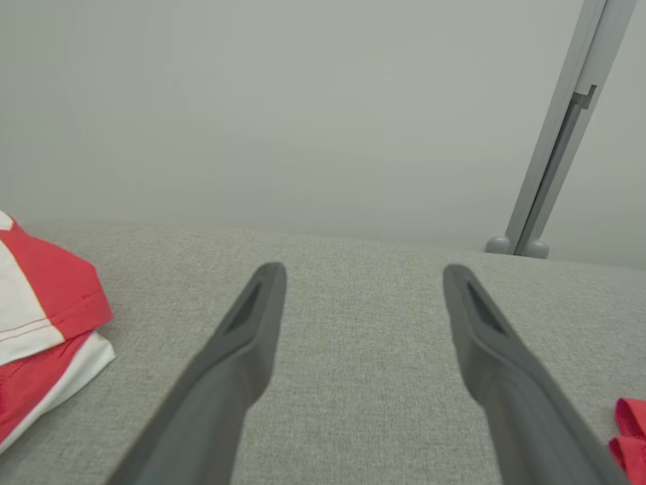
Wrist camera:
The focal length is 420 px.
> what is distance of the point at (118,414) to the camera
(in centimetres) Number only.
22.6
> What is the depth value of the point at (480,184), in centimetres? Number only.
64.7
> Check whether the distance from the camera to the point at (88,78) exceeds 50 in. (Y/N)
N
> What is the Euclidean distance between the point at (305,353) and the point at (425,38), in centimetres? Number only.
47.5
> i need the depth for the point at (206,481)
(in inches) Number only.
2.5
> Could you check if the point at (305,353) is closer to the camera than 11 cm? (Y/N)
N
